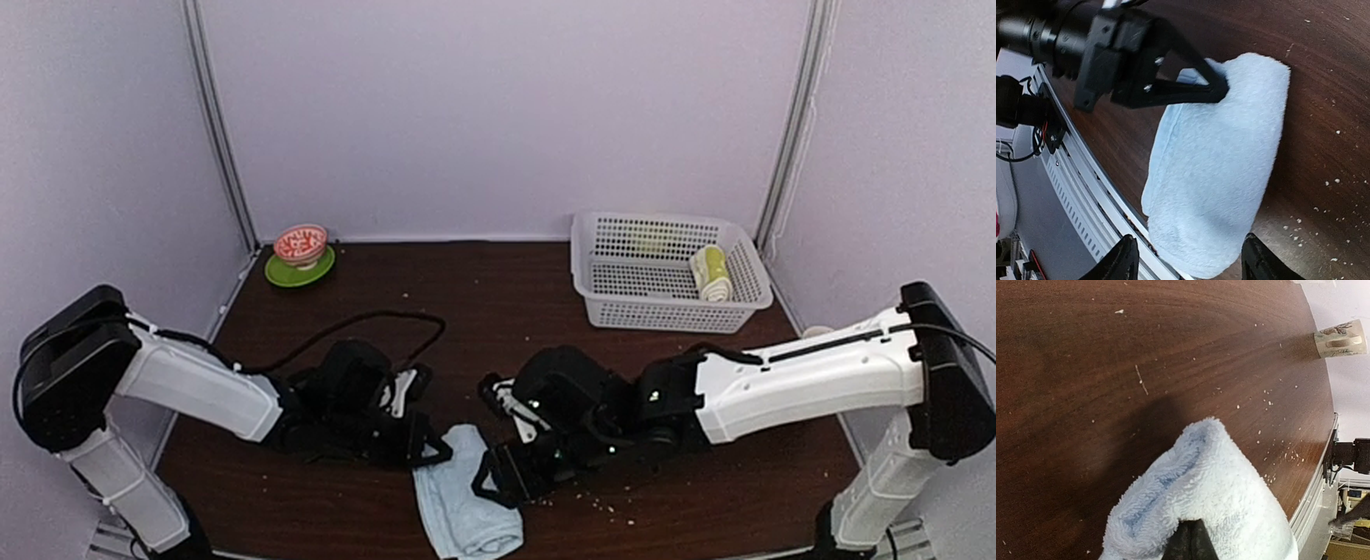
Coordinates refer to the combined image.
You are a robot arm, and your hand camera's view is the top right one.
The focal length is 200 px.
distance from camera to the spot at [1123, 115]?
a: 24.8 cm
b: 13.9 cm
Answer: a: 24.8 cm
I'd like the distance from the camera to the spot at [1265, 202].
a: 16.0 cm
b: 29.9 cm
c: 55.7 cm
d: 103.9 cm
Answer: a: 16.0 cm
What's the distance to the spot at [1134, 255] from the camera position?
a: 5.3 cm
b: 9.0 cm
c: 3.1 cm
d: 15.5 cm
Answer: b: 9.0 cm
How far off is the towel at [1223, 169] from whoever took this picture?
a: 8.6 cm
b: 5.4 cm
c: 22.1 cm
d: 13.8 cm
Answer: d: 13.8 cm
From where this photo was taken, how far away is the spot at [1043, 205]?
a: 227.8 cm
b: 33.5 cm
c: 63.4 cm
d: 120.2 cm
Answer: b: 33.5 cm
Camera-to-spot at [1257, 67] range?
a: 6.4 cm
b: 13.8 cm
c: 1.4 cm
d: 3.0 cm
Answer: b: 13.8 cm
